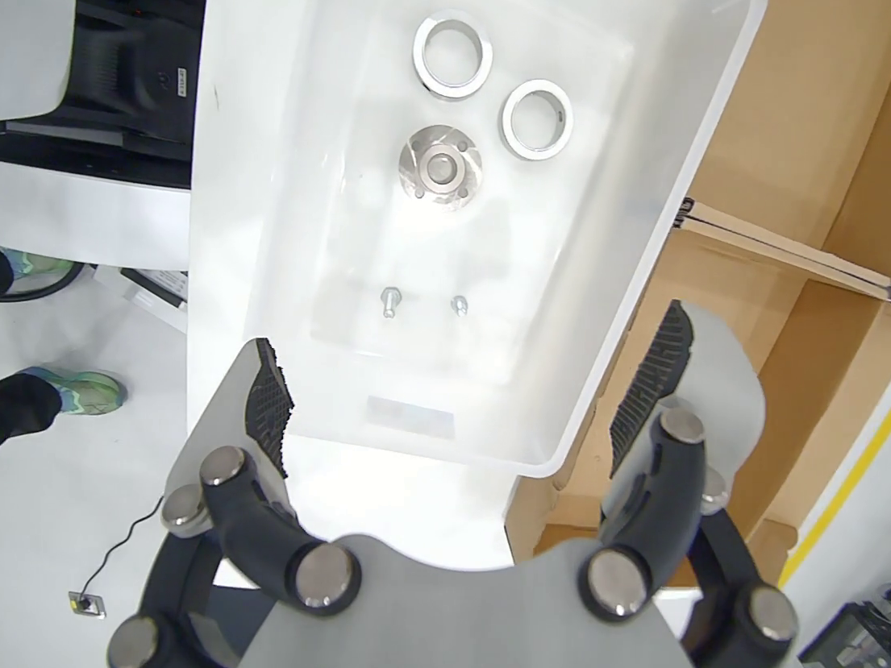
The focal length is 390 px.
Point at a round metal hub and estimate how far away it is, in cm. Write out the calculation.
Position in the image: (440, 169)
Edges: (400, 152), (482, 177)
Apparent size = sqrt((482 - 400)**2 + (177 - 152)**2) = 86 px
True size ~ 5.5 cm
Depth = focal length * true size / apparent size = 390 * 5.5 / 86 = 24.9 cm
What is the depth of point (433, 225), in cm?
27.9
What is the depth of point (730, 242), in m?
0.244
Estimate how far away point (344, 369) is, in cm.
30.8
